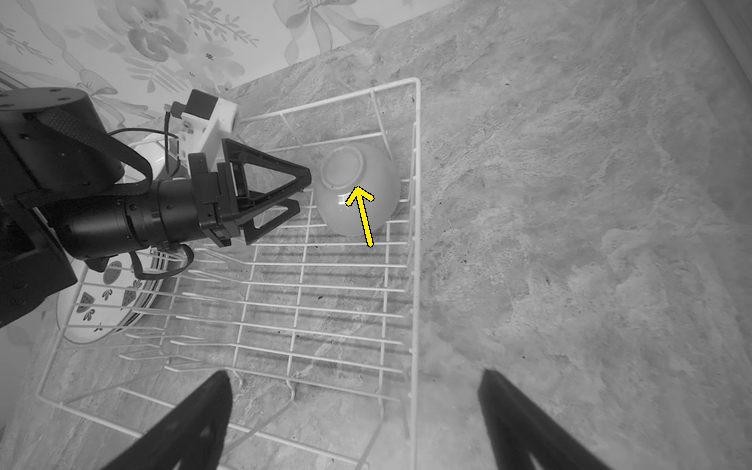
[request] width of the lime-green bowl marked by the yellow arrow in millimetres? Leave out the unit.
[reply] 98
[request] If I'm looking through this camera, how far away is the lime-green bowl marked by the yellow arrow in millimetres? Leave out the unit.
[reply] 280
